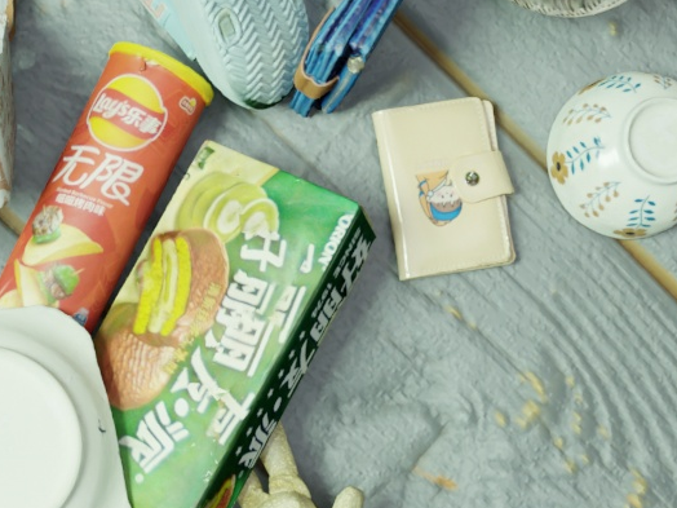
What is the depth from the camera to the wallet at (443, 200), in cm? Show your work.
Edge pixels: (434, 102), (462, 272)
Actual size parallel to the image plane: about 11.5 cm
Apparent size = sqrt((462 - 434)^2 + (272 - 102)^2) = 172 px
Focal length: about 1190 px
Depth = focal length * actual size / apparent size = 1190 * 11.5 / 172 = 79.6 cm
